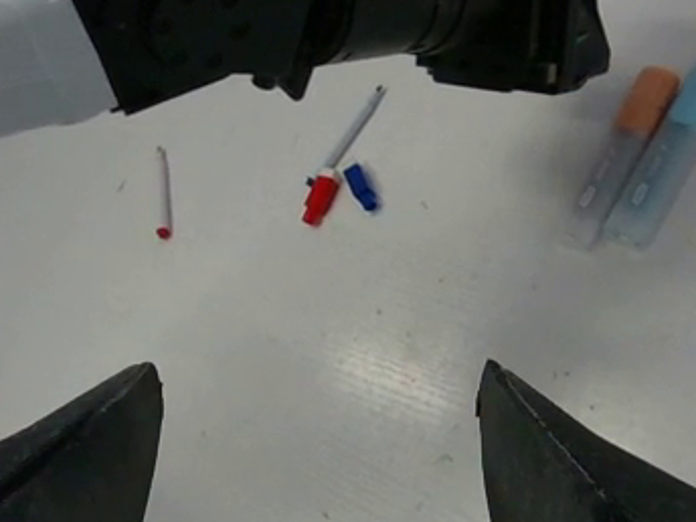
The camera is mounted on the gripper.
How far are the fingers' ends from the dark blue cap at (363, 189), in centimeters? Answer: That's about 38.6 centimeters.
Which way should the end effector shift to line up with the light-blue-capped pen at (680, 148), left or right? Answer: The answer is right.
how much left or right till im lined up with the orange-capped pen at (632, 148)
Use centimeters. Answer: 16.8 centimeters right, approximately.
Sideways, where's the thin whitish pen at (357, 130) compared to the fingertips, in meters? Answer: 0.012 meters right to line up with the thin whitish pen at (357, 130).
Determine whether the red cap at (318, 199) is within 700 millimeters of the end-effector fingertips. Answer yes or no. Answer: yes
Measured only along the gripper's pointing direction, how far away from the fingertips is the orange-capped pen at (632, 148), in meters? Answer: Close to 0.271 meters.
